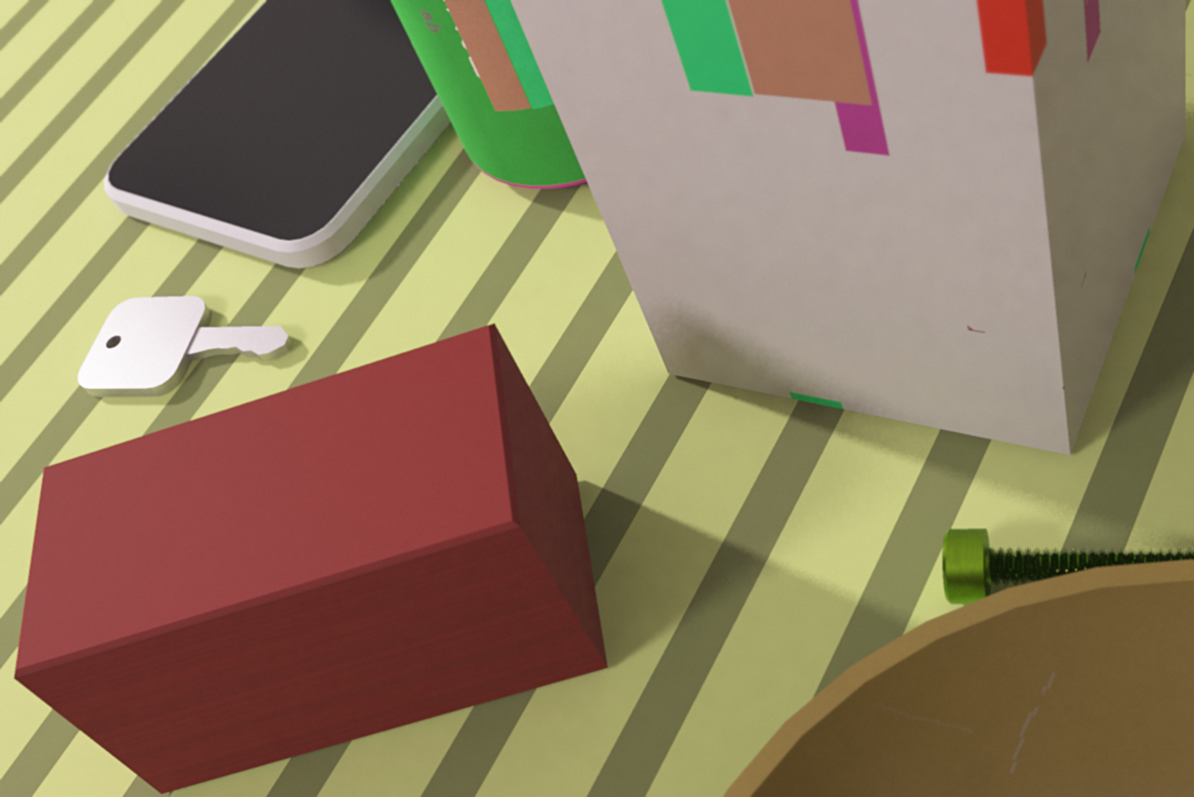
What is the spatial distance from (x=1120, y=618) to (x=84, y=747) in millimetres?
175

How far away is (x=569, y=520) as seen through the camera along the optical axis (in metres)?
0.24

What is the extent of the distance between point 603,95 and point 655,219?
2.6 centimetres

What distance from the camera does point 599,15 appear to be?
0.662ft

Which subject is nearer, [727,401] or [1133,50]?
[1133,50]

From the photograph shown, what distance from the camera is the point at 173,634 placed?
8.40 inches

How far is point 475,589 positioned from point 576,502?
4.2cm

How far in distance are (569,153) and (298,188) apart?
66 mm

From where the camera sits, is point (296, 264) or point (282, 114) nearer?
point (296, 264)

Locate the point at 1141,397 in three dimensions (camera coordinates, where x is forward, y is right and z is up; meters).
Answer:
(0.239, 0.088, 0.000)

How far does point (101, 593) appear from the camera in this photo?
220 mm

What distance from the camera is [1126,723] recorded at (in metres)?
0.19

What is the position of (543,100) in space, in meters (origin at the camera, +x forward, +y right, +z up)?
(0.288, -0.010, 0.058)

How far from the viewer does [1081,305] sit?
22.2 cm

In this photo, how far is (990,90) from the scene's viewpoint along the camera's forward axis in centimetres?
18.1

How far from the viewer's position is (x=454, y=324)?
29.7 centimetres

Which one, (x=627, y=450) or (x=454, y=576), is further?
(x=627, y=450)

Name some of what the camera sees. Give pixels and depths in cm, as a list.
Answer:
- bolt (991,566): 21.9 cm
